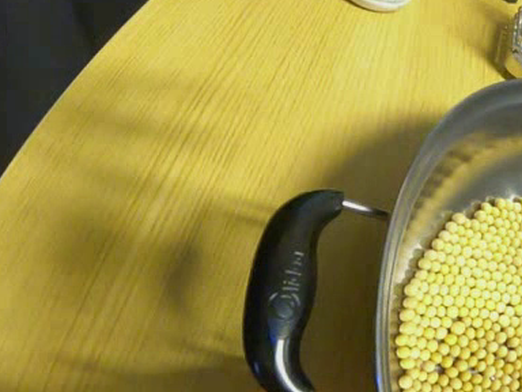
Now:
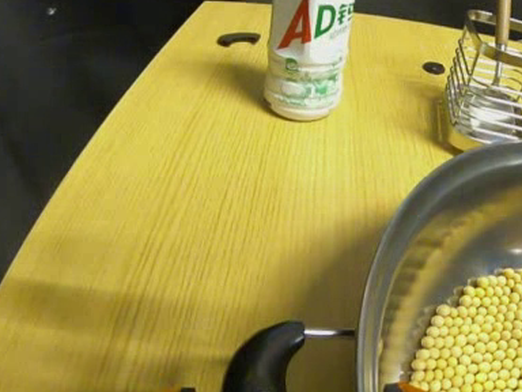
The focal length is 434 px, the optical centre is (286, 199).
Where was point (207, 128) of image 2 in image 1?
[278, 0]
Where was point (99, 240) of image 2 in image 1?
[156, 79]
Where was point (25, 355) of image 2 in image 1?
[66, 171]
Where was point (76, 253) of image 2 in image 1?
[131, 88]
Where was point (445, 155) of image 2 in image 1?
[497, 76]
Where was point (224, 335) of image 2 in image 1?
[255, 184]
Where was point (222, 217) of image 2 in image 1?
[276, 80]
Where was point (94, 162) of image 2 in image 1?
[163, 12]
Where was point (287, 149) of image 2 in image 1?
[350, 31]
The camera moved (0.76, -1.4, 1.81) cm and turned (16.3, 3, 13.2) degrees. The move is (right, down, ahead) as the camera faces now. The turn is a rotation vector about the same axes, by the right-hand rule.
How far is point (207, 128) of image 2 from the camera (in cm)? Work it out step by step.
Same point in image 1: (278, 0)
Lens distortion: too large to triangulate
Depth by eye ≈ 31.7 cm
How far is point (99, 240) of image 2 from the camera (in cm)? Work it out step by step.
Same point in image 1: (156, 79)
Lens distortion: too large to triangulate
Depth by eye ≈ 22.7 cm
